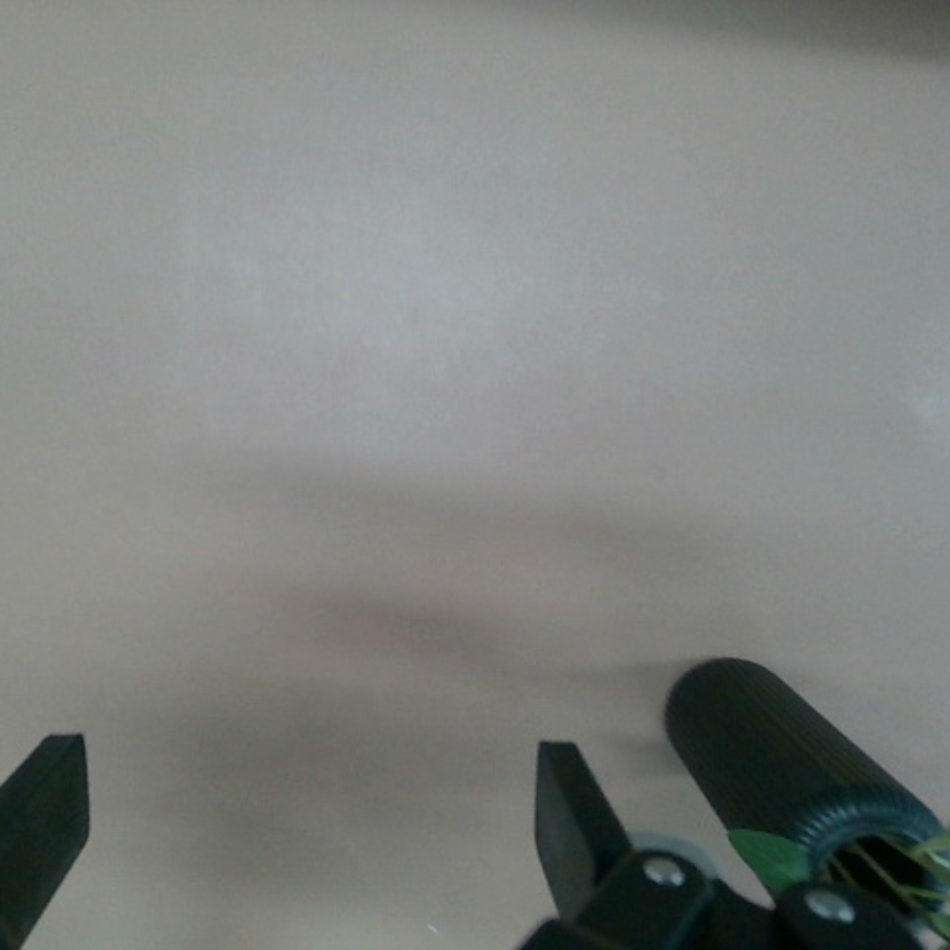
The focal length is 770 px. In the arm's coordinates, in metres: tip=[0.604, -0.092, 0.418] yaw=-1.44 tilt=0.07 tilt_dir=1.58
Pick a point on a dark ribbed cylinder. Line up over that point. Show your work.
Dark ribbed cylinder: at (774, 770)
Going straight down, the gripper lands at: (390, 497)
Gap right in the picture ≈ 0.226 m
Gap up in the picture ≈ -0.140 m
Picture right, in the arm's axes = (cos(yaw), sin(yaw)) = (cos(-1.44), sin(-1.44)) = (0.130, -0.991)
Picture up, in the arm's axes = (-sin(yaw), cos(yaw)) = (0.991, 0.130)
Move = gap right * picture right + gap up * picture up = 0.226 * (0.130, -0.991) + (-0.140) * (0.991, 0.130) = (-0.109, -0.242) m
Goal = tip + move = (0.604, -0.092) + (-0.109, -0.242) = (0.495, -0.334) m
Length of the move = sqrt((-0.109)^2 + (-0.242)^2) = 0.265 m
Lined up before the move (within 0.02 m)? 0.265 >= 0.02, so no
